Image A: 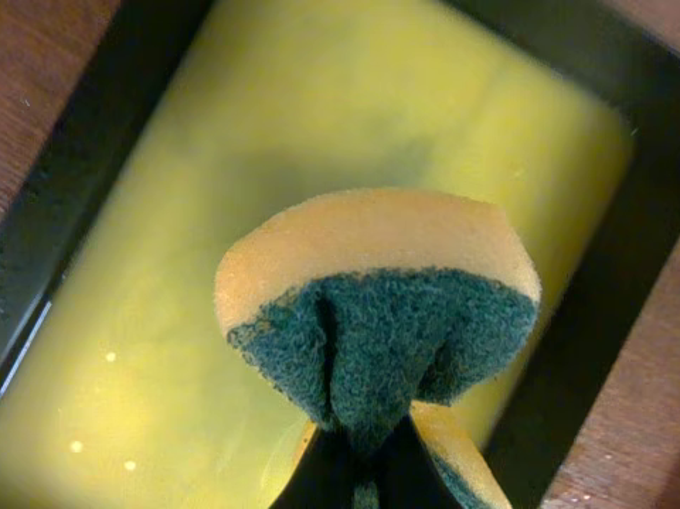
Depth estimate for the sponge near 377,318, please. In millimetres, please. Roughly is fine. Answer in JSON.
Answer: {"estimate_mm": 67}
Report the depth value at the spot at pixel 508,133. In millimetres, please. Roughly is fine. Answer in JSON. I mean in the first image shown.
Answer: {"estimate_mm": 180}
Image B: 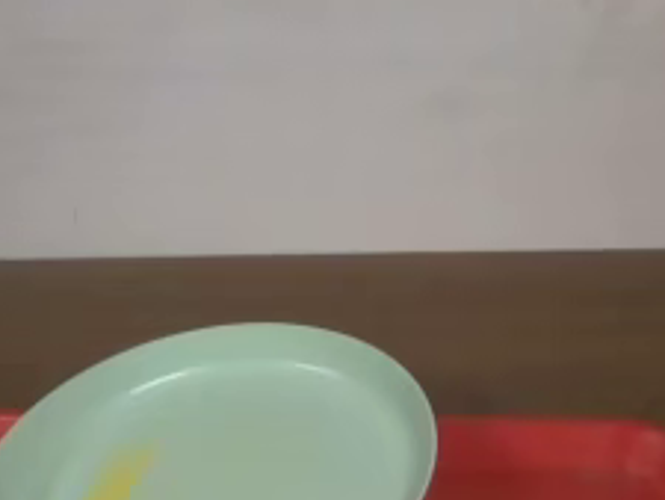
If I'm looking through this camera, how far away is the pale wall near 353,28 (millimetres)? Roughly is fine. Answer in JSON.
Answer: {"estimate_mm": 586}
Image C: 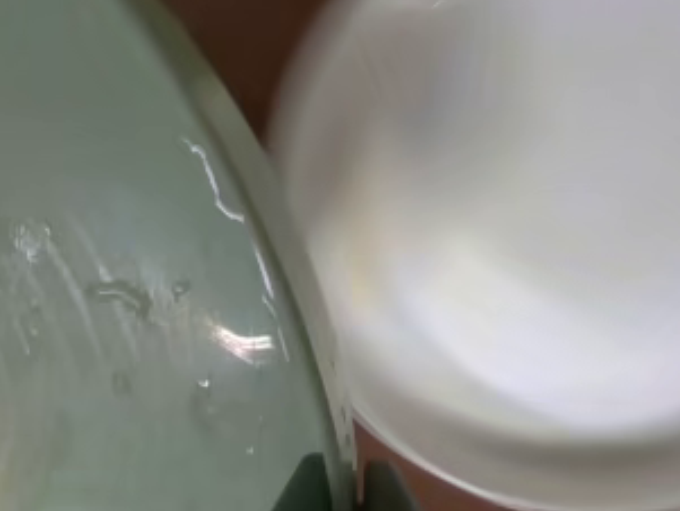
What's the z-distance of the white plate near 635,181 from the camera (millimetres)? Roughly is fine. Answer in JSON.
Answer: {"estimate_mm": 216}
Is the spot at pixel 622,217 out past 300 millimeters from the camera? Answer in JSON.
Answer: {"estimate": false}
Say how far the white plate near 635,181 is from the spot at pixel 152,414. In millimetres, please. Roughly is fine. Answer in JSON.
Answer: {"estimate_mm": 161}
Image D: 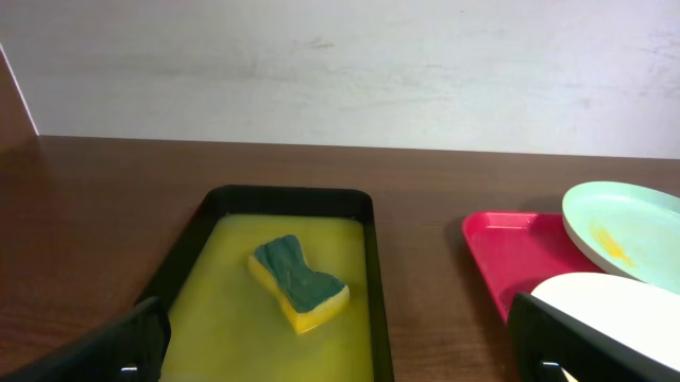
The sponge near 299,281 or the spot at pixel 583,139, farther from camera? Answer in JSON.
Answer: {"estimate": "spot at pixel 583,139"}
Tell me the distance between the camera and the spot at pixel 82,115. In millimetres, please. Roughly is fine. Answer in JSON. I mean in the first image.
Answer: {"estimate_mm": 142}
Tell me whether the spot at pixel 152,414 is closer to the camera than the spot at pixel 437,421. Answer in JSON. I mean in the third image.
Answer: {"estimate": true}
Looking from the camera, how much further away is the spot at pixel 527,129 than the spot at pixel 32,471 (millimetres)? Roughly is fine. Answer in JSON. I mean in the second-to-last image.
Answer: {"estimate_mm": 103}
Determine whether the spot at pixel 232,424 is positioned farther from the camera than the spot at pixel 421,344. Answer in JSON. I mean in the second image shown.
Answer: {"estimate": false}
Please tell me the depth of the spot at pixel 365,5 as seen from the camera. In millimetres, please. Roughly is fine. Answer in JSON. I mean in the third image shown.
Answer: {"estimate_mm": 259}
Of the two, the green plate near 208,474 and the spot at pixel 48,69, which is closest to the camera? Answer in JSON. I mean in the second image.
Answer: {"estimate": "green plate near 208,474"}
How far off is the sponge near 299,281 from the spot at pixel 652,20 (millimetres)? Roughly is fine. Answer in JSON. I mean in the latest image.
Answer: {"estimate_mm": 642}
